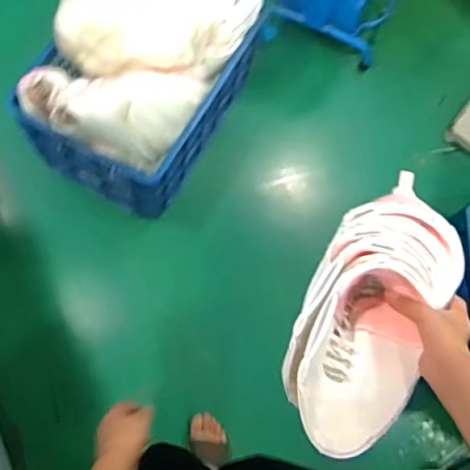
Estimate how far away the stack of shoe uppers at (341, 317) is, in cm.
65.2
